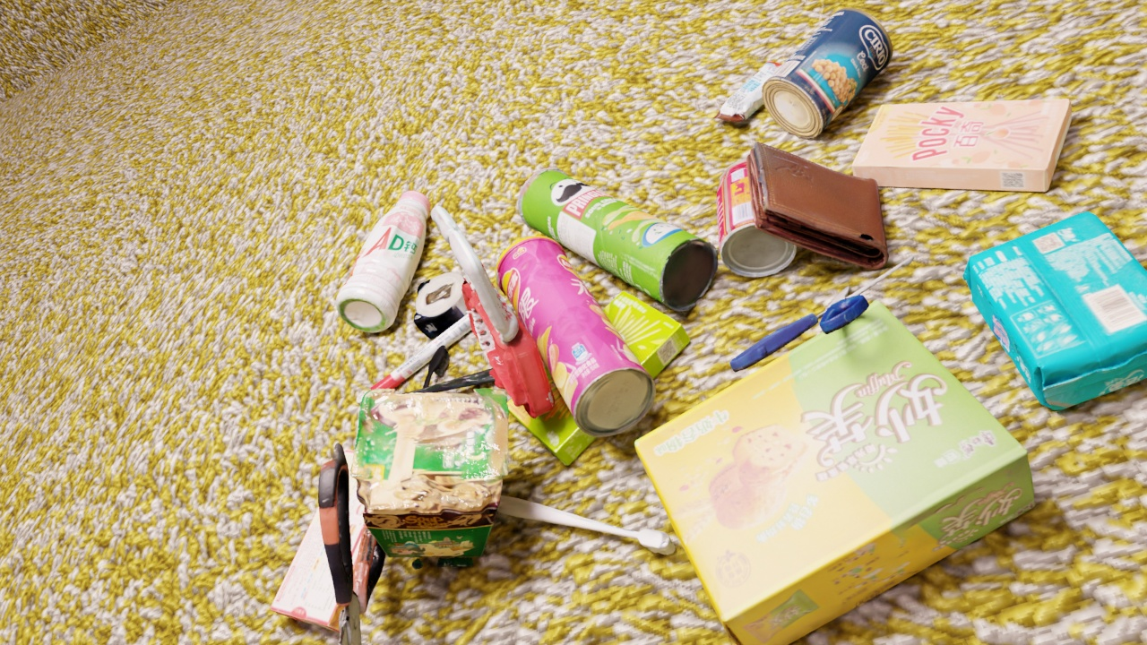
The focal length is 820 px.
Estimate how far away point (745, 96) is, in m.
0.871
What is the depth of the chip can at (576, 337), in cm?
70.9
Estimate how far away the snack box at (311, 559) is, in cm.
73.6
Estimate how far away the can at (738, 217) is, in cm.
73.8
